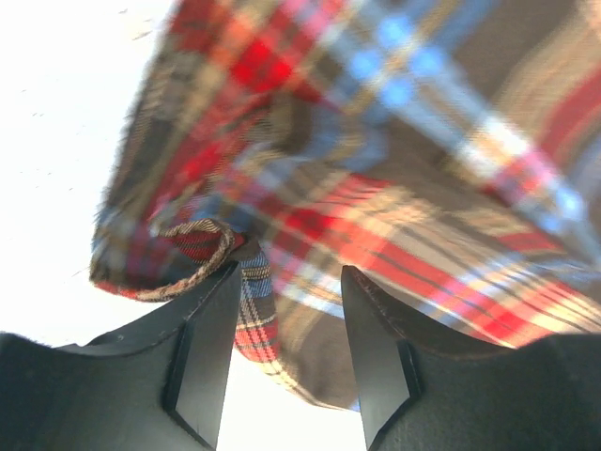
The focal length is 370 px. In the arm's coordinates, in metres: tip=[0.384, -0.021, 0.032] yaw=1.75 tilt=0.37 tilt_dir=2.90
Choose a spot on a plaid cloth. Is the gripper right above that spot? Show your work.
Plaid cloth: at (411, 141)
Where the gripper would land: (285, 254)
Error right in the image ≈ 0.050 m
Error up in the image ≈ 0.049 m
Image right, in the arm's axes = (cos(yaw), sin(yaw)) = (cos(1.75), sin(1.75)) = (-0.178, 0.984)
Image up, in the arm's axes = (-sin(yaw), cos(yaw)) = (-0.984, -0.178)
Move = error right * image right + error up * image up = 0.050 * (-0.178, 0.984) + 0.049 * (-0.984, -0.178) = (-0.057, 0.040) m
New position = tip + move = (0.384, -0.021) + (-0.057, 0.040) = (0.327, 0.019) m
Distance to move = sqrt((-0.057)^2 + 0.040^2) = 0.070 m
Lined up (within 0.02 m)? 0.070 >= 0.02, so no
